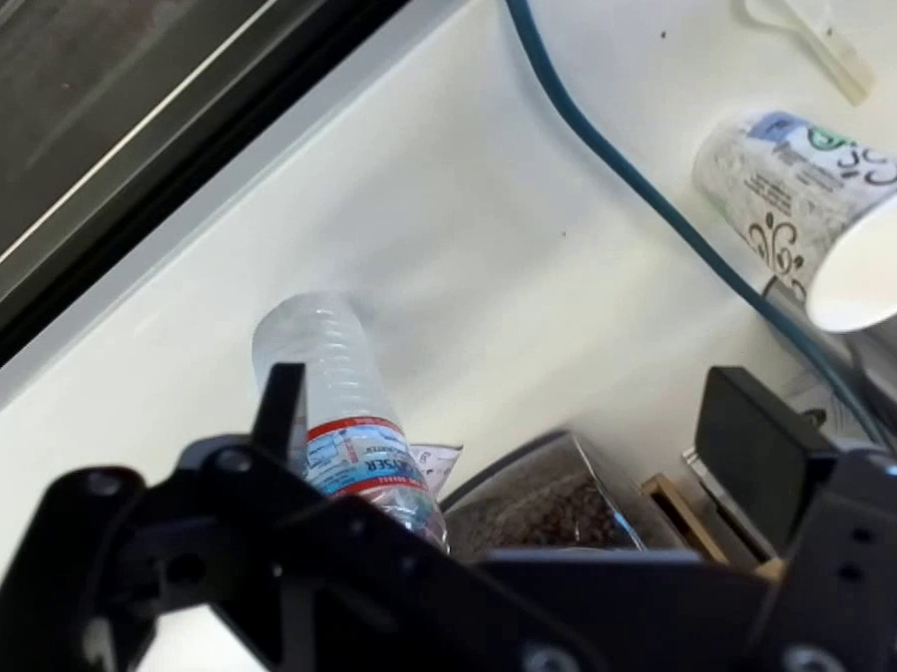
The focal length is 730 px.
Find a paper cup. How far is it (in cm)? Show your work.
Pixel: (857, 221)
Opposite edges: (798, 297), (854, 143)
Size in the image = √((854 − 798)² + (297 − 143)²) = 164 px
True size ≈ 7.7 cm
Distance = focal length × true size ÷ size in the image = 730 × 7.7 ÷ 164 = 34.3 cm
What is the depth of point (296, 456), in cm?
13.5
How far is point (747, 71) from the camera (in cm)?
37.6
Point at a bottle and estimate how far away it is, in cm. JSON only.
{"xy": [351, 459], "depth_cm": 31.2}
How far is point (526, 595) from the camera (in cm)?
8.9
